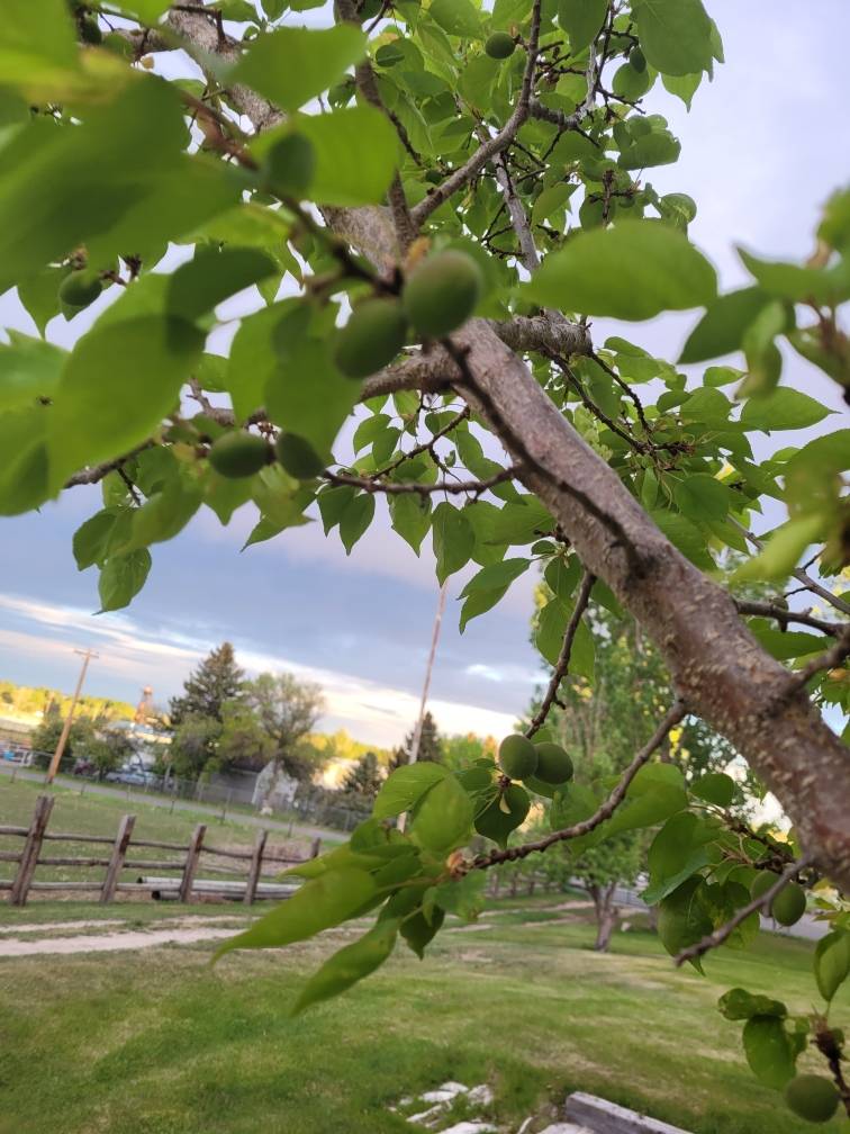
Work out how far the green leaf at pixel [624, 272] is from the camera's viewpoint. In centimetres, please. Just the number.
45.9
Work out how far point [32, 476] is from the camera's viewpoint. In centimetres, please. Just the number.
48.8
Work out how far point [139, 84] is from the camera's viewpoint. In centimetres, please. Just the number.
44.4
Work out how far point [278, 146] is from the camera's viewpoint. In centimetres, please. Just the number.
44.8
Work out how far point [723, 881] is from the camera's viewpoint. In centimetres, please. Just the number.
58.7
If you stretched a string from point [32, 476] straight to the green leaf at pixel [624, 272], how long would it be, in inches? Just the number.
11.8
